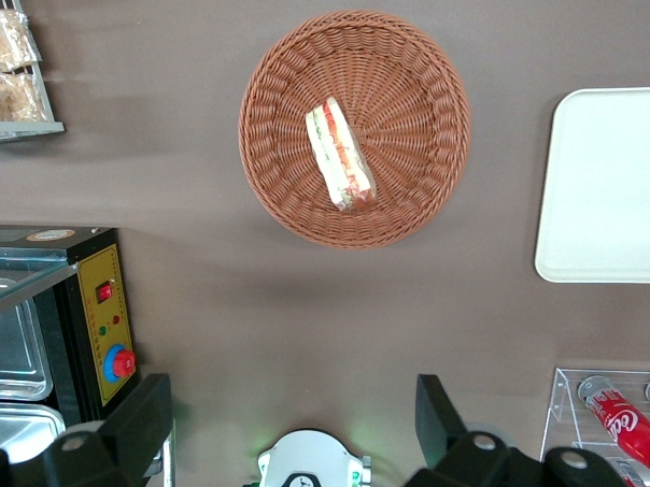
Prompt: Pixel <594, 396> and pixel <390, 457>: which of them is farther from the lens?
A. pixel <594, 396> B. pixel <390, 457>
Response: B. pixel <390, 457>

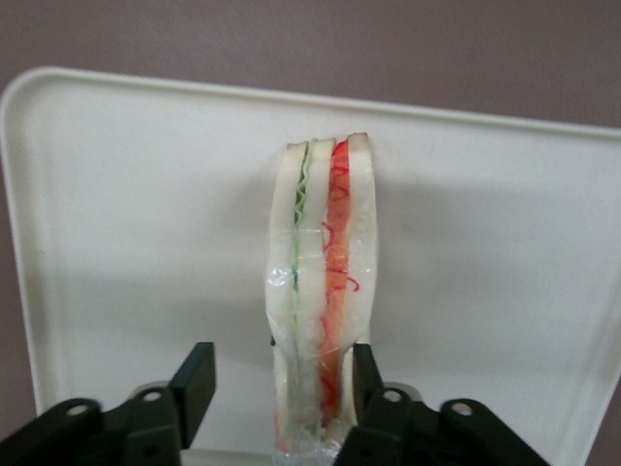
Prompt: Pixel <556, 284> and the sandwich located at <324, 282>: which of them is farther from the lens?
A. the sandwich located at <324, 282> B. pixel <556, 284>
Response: B. pixel <556, 284>

